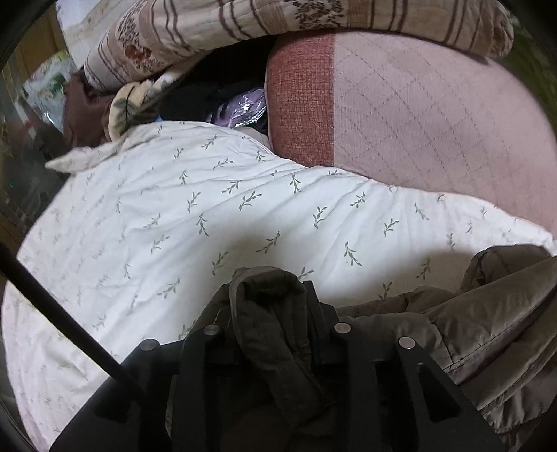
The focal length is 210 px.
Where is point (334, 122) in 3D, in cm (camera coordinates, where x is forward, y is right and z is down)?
(22.2, 6.6, -12.9)

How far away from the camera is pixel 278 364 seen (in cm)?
6.9

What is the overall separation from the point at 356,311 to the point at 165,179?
268 millimetres

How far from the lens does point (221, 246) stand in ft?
0.653

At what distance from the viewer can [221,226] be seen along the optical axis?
20.9 centimetres

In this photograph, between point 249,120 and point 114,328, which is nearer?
point 114,328

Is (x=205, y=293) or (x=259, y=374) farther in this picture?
(x=205, y=293)

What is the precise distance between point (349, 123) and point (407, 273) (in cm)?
17.3

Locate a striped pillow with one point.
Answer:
[243,21]

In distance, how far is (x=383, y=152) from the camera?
0.220m

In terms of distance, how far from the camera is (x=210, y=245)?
20.0cm

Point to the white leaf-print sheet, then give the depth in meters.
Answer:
(208,208), 0.225 meters

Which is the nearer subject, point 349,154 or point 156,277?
point 156,277

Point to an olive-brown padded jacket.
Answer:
[487,330]

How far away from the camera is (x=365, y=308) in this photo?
0.150m

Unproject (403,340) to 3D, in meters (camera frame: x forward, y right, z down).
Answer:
(0.061, 0.047, 0.040)

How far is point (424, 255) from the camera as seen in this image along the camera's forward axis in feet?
0.585

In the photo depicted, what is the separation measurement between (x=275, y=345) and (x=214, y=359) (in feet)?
0.079

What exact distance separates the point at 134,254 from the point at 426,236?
321 millimetres

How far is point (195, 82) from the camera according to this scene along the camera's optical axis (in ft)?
0.954
